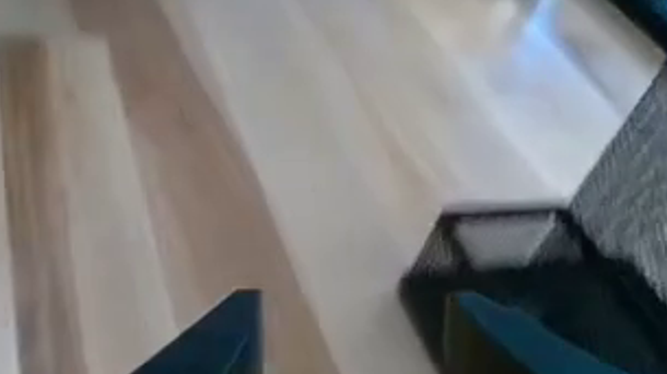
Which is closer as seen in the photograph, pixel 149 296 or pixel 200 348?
pixel 200 348

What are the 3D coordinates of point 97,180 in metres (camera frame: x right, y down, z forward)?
(-0.080, -0.002, 0.237)

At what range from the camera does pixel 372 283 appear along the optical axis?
0.797 ft

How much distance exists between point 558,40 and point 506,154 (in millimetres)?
148

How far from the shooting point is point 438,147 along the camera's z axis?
316 mm

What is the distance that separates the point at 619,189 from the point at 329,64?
6.19 inches

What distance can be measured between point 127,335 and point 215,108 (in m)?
0.117

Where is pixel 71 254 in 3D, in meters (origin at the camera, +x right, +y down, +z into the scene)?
(-0.080, 0.021, 0.212)

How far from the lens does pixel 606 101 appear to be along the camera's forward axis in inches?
15.81

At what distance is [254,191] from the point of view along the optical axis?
0.258 m

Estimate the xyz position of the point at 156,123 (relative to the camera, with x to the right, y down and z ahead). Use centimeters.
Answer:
(-6.8, -2.4, 26.9)

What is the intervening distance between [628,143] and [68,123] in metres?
0.190

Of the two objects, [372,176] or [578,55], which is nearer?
[372,176]

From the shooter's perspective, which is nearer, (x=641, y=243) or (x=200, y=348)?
(x=200, y=348)

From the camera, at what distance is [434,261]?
22.7 centimetres

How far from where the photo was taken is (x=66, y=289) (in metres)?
0.202

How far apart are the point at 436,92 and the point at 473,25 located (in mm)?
92

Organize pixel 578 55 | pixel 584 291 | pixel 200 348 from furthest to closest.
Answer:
pixel 578 55 → pixel 584 291 → pixel 200 348

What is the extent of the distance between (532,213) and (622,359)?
0.053 meters

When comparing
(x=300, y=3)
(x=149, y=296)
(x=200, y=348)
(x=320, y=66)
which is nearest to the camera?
(x=200, y=348)

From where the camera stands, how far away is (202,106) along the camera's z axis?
0.286 meters

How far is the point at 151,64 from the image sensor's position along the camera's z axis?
11.65 inches

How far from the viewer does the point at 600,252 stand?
0.761 ft
